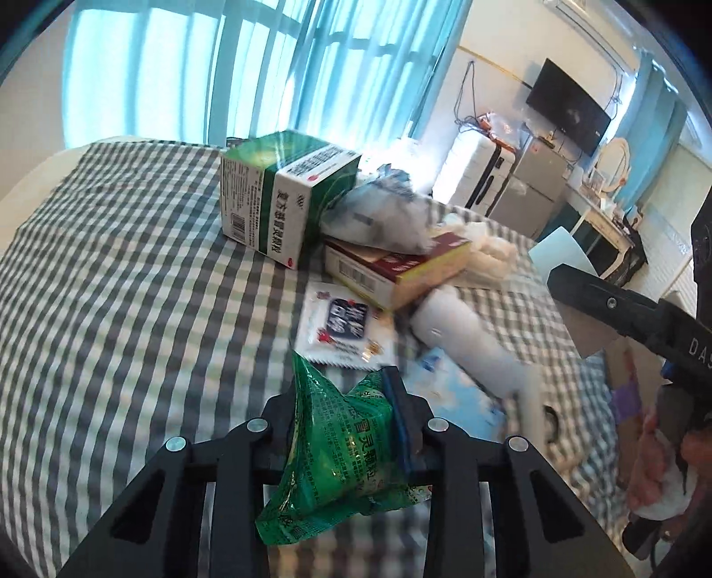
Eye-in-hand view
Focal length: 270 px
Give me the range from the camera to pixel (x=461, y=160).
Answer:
The camera is 134.1 cm from pixel (x=461, y=160).
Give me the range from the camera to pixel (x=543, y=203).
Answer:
The camera is 130.8 cm from pixel (x=543, y=203).
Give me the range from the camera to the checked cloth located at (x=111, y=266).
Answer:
The camera is 16.7 cm from the checked cloth located at (x=111, y=266).
